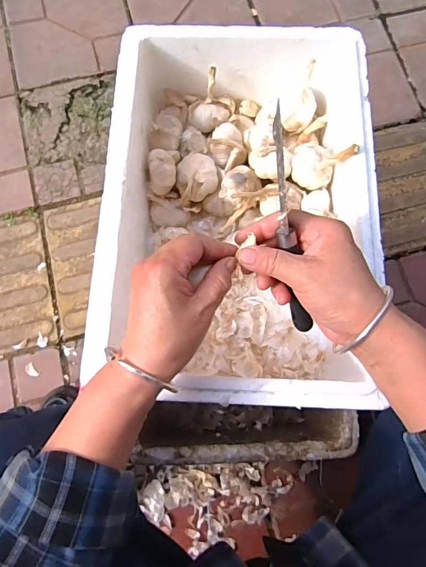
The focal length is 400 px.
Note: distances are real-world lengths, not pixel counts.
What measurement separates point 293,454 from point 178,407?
23.0cm

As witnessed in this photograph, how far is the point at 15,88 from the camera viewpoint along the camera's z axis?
937 mm

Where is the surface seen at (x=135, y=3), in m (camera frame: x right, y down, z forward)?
(-0.197, -0.712, 1.005)

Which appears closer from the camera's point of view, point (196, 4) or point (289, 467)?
point (289, 467)

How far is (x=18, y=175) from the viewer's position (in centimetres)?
88.7

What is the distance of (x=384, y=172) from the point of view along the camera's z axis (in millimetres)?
870

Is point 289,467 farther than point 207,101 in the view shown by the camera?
Yes

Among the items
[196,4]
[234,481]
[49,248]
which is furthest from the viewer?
[196,4]

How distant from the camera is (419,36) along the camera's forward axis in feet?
3.23

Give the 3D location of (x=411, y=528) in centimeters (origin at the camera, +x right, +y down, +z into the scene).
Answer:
(17.8, 22.0, 35.5)

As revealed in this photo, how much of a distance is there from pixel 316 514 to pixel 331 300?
2.009 ft

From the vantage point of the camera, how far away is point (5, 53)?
37.77 inches

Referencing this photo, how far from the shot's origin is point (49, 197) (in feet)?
2.88

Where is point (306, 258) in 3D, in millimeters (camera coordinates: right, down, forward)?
(68, -18, 288)

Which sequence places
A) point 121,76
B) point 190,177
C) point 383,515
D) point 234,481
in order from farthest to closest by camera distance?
point 234,481 > point 190,177 > point 121,76 > point 383,515

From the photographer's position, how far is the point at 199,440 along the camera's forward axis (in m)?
0.66

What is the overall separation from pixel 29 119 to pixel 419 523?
3.356 ft

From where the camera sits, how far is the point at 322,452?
20.15 inches

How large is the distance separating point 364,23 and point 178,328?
1.08 m

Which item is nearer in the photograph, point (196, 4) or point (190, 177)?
point (190, 177)

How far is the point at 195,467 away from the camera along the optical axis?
0.74m

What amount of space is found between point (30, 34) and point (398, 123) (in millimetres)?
920

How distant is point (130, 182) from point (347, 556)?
0.44 meters
